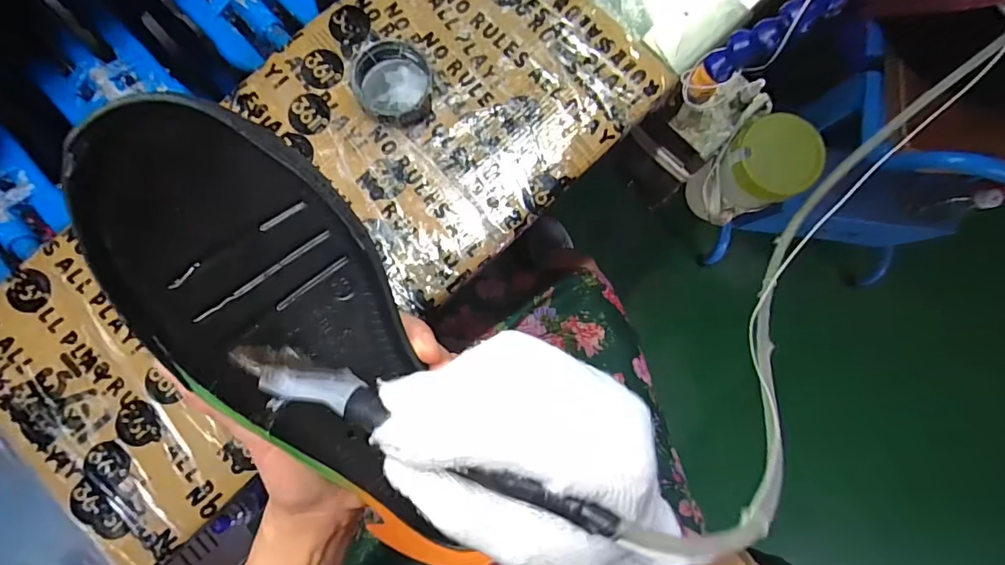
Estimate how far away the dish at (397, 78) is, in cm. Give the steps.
Endpoints: (393, 40), (394, 125)
Physical size ~ 6.7 cm
Size in pixels = sqrt((394 - 393)**2 + (125 - 40)**2) = 85 px
Focal length ~ 480 px
Depth = focal length * physical size / size in pixels = 480 * 6.7 / 85 = 37.8 cm
